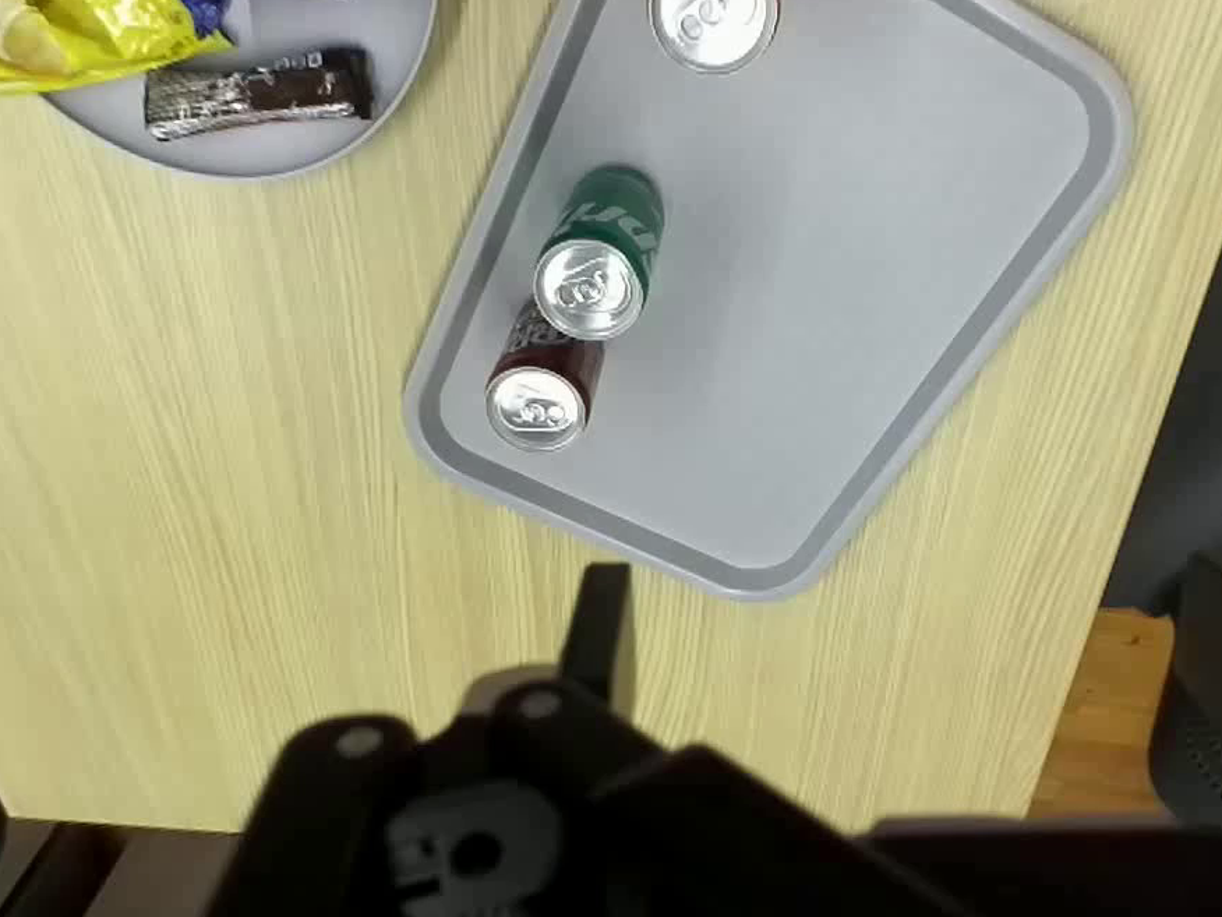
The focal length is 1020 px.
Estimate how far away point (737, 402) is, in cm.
65.4
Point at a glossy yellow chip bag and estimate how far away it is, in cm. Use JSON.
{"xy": [59, 38], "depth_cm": 50.5}
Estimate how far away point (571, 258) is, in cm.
49.0
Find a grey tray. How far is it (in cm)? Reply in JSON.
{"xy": [883, 170], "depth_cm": 56.5}
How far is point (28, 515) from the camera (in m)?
0.746
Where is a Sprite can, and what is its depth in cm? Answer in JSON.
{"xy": [592, 272], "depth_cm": 49.3}
